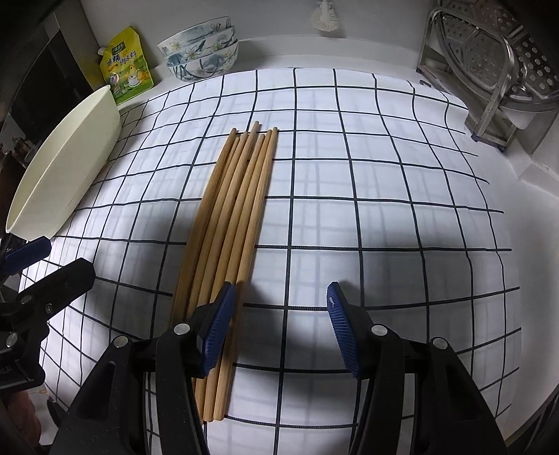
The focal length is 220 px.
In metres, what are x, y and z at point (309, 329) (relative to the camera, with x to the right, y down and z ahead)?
(0.017, 0.054, 0.119)

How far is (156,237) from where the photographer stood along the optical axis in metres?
0.15

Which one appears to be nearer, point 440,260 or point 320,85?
point 440,260

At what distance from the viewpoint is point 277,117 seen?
0.20 metres

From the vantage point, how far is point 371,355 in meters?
0.07

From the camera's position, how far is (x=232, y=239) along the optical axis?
145 millimetres

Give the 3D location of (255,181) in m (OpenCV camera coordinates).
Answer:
(-0.020, -0.044, 0.162)

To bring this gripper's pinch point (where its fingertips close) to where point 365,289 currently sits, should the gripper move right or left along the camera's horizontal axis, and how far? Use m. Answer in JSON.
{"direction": "right", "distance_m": 0.052}

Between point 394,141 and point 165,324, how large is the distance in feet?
0.81

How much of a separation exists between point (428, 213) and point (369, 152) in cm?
7.3

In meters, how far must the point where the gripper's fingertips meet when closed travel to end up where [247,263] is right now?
0.03

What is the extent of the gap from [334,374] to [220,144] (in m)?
0.21

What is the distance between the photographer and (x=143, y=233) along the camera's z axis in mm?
158

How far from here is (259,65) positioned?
0.28m

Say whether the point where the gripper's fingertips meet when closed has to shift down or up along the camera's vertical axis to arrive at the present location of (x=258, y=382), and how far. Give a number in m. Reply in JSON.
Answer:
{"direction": "down", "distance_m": 0.050}

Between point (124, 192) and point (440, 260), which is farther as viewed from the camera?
point (124, 192)

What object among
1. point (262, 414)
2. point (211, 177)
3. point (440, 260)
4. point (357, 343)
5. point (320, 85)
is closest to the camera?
point (357, 343)

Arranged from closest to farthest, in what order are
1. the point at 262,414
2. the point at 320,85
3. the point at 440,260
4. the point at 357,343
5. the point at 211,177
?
the point at 357,343 < the point at 262,414 < the point at 440,260 < the point at 211,177 < the point at 320,85

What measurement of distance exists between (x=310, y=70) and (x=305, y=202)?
17.6cm

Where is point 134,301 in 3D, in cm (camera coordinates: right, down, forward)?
(-11.4, 4.9, 13.4)

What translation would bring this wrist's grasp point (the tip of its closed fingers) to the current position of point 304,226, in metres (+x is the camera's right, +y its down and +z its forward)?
(0.015, -0.045, 0.017)

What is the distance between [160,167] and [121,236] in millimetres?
81

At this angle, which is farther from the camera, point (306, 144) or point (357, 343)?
point (306, 144)

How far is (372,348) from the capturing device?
0.07 meters

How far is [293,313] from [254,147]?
0.14 meters

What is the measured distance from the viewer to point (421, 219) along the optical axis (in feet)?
0.45

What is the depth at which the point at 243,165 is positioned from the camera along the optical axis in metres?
0.17
